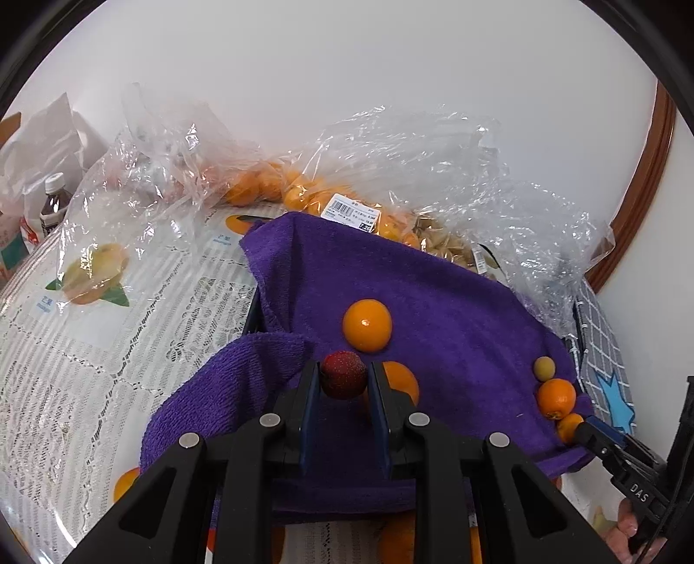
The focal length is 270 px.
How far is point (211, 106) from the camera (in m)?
0.271
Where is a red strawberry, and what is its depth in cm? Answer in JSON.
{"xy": [343, 371], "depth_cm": 11.0}
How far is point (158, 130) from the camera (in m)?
0.129
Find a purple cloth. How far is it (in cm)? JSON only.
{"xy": [471, 345], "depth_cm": 22.7}
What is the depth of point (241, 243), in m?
0.208
